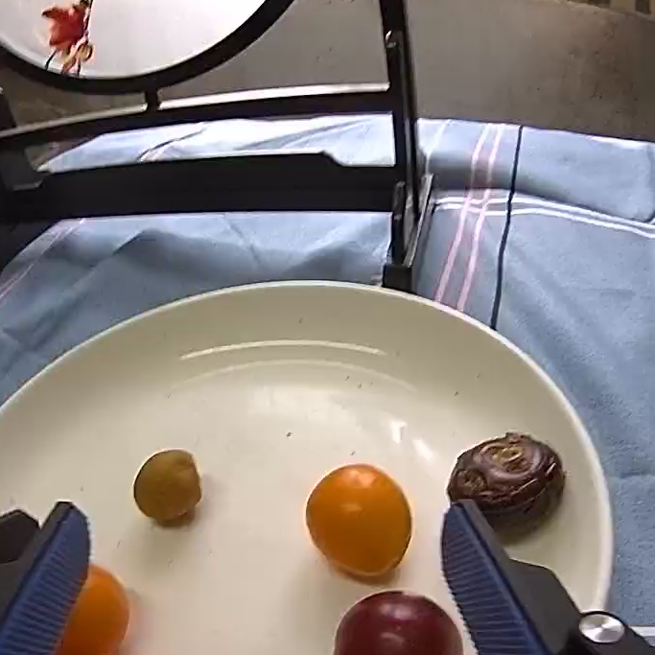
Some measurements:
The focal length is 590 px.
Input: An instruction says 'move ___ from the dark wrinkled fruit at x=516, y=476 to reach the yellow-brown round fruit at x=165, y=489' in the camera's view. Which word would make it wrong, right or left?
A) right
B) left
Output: A)
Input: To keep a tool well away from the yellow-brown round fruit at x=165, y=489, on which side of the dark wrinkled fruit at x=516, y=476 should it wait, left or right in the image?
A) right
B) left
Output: A)
